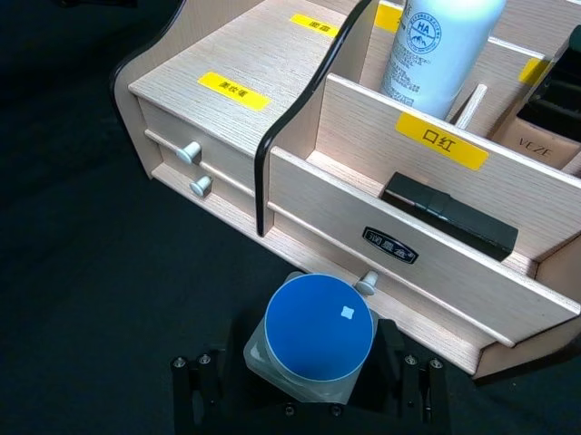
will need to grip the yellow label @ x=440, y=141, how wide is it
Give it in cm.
1.2 cm
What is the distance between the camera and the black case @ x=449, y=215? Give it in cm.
20.4 cm
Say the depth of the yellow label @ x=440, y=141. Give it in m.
0.192 m
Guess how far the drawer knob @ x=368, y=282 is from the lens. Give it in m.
0.221 m
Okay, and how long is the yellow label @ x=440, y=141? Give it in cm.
5.1 cm
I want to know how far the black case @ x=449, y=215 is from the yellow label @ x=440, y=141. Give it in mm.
43 mm
